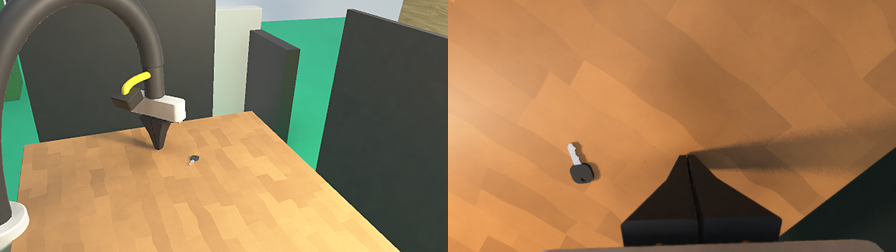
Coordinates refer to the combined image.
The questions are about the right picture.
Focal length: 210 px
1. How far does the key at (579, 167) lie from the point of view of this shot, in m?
Estimated at 0.170 meters.
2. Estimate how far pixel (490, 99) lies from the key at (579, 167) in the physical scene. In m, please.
Estimated: 0.084 meters.
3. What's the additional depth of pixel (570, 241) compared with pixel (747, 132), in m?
Roughly 0.046 meters.
